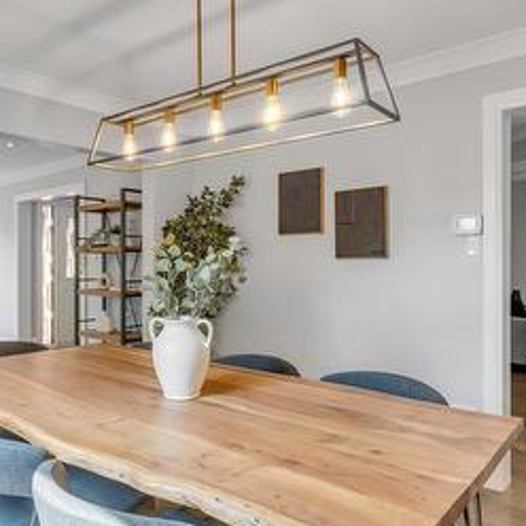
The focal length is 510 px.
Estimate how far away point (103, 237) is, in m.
4.727
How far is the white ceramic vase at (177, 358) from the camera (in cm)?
180.0
